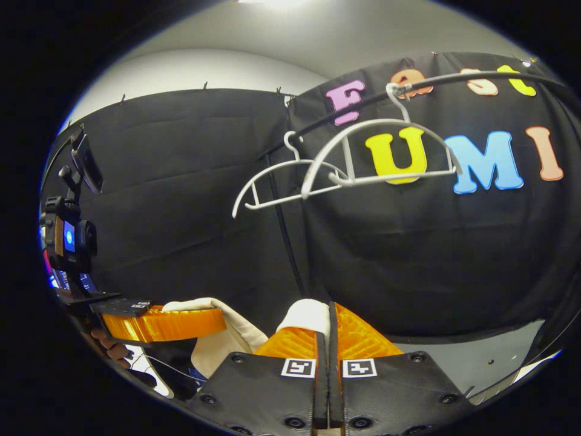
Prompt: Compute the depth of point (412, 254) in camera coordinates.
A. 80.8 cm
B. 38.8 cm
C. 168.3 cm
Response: A

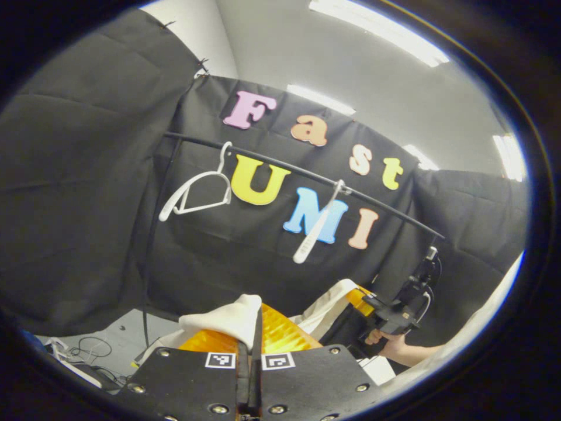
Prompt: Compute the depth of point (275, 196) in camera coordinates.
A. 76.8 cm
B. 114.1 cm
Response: B

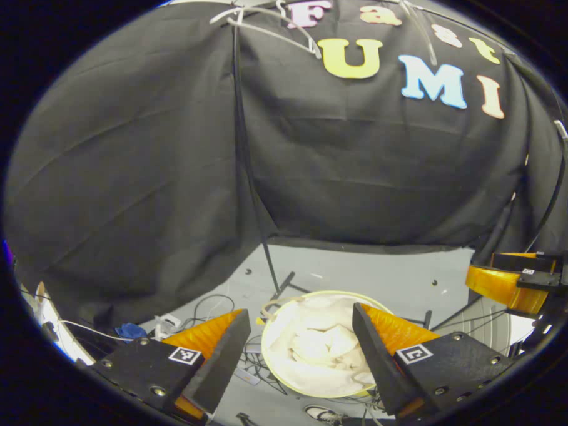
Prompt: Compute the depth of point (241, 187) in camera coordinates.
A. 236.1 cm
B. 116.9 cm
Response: B

